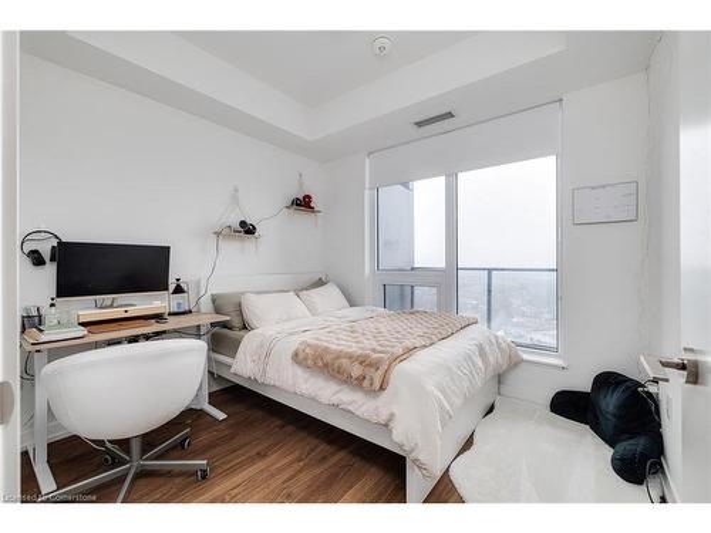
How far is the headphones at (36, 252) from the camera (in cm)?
203.7
